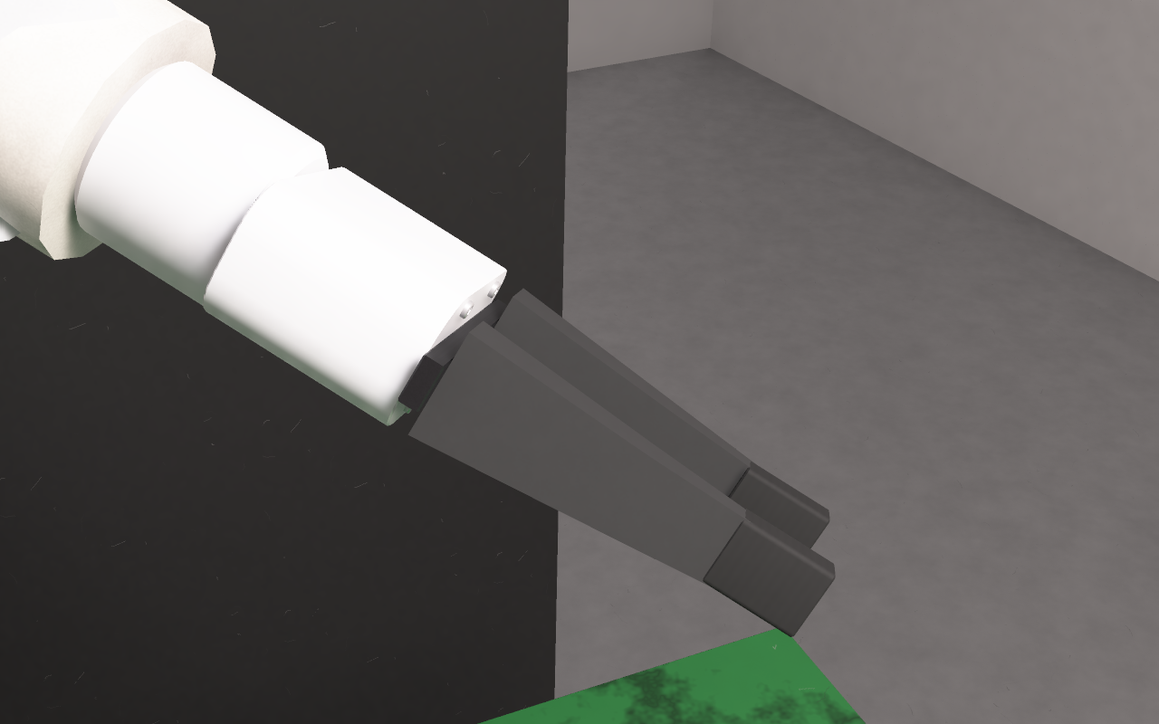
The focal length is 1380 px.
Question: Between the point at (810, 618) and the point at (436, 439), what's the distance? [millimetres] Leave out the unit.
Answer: 1618

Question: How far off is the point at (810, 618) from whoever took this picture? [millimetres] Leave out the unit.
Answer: 1888

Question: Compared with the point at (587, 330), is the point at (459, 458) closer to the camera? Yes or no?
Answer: Yes

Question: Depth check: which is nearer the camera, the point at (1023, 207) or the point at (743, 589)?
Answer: point at (743, 589)

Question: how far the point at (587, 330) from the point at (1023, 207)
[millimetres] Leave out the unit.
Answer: 1115

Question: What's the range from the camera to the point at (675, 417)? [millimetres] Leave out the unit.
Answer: 390

